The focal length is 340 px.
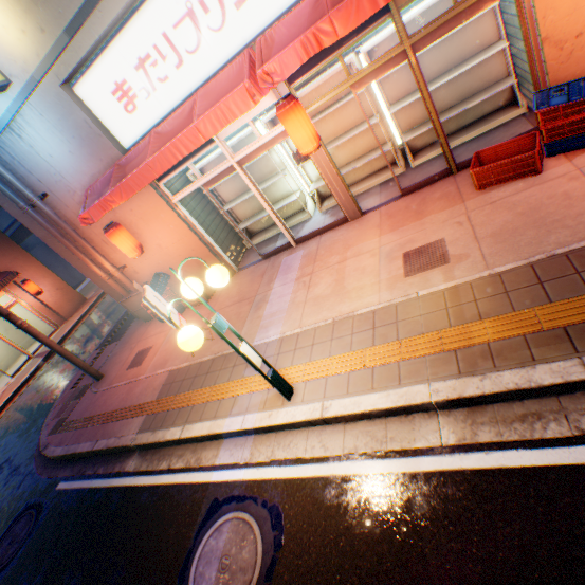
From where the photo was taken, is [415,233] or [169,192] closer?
[415,233]

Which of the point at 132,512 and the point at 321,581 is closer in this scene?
the point at 321,581

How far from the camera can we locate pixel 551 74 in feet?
16.8

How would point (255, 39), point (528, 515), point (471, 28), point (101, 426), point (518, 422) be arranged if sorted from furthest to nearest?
point (101, 426)
point (471, 28)
point (255, 39)
point (518, 422)
point (528, 515)

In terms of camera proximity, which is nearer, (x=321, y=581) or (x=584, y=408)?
(x=584, y=408)

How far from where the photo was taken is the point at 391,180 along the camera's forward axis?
791 cm

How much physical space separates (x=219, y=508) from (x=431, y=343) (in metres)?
3.47

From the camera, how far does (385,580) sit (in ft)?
9.72

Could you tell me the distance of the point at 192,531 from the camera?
14.7ft

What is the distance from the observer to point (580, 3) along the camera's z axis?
14.9 ft

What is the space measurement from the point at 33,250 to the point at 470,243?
30.2 meters

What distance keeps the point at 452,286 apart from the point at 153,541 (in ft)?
17.7

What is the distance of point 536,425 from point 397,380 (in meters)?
1.38

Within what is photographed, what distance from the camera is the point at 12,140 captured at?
7.73m

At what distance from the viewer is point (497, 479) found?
9.82 feet

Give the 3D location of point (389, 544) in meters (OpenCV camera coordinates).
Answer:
(0.89, 2.30, 3.13)

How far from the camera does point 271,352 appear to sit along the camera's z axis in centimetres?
586

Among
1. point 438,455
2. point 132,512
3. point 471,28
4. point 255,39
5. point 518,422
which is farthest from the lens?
point 471,28

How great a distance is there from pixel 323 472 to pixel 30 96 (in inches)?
351

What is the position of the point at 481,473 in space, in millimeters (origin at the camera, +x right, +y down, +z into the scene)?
(1730, 1648, 3093)

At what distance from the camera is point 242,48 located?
19.2 ft

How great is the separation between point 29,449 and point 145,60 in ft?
33.9

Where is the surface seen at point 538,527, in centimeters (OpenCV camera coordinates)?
(192, 182, 264)
